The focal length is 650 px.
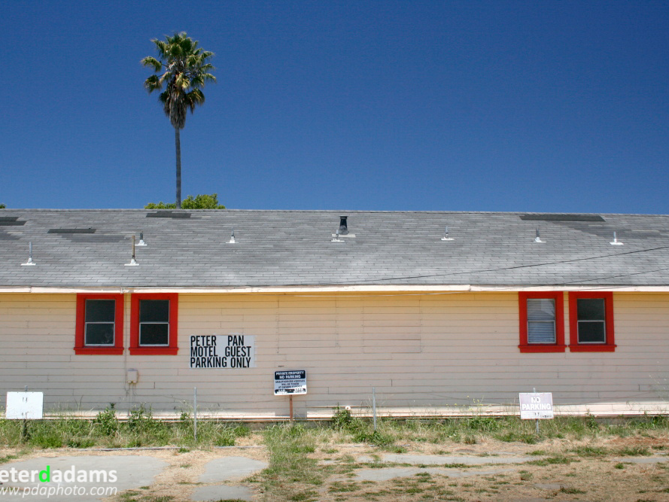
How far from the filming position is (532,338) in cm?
1385

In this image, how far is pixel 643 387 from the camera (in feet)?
44.8

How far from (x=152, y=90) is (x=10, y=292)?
2333 centimetres

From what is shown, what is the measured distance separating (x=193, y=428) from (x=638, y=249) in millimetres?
11029

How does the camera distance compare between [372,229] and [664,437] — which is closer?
[664,437]

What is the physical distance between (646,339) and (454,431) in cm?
484

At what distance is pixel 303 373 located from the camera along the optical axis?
13067 mm

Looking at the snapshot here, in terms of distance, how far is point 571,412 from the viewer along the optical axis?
44.1 ft

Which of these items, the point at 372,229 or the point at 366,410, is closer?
the point at 366,410

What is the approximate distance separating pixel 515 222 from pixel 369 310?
19.4 ft

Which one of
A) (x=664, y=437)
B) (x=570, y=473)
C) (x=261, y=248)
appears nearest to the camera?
(x=570, y=473)

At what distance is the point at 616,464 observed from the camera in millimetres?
10045

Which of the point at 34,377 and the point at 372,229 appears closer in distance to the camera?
the point at 34,377

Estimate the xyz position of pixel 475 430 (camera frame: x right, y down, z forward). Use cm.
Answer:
(276, 350, 1265)

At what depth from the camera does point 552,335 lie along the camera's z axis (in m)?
13.9

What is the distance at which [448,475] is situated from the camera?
31.3 ft

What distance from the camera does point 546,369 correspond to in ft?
44.7

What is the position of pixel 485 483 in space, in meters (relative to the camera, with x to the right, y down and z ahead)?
(2.08, 3.22, 8.96)

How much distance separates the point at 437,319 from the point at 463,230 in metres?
3.72

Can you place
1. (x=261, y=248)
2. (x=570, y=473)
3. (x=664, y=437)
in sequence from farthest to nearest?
(x=261, y=248) > (x=664, y=437) > (x=570, y=473)

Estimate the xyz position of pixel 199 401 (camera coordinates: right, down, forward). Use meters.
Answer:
(-2.73, 3.04, 13.13)

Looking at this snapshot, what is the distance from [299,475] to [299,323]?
430cm

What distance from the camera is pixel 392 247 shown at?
50.3 feet
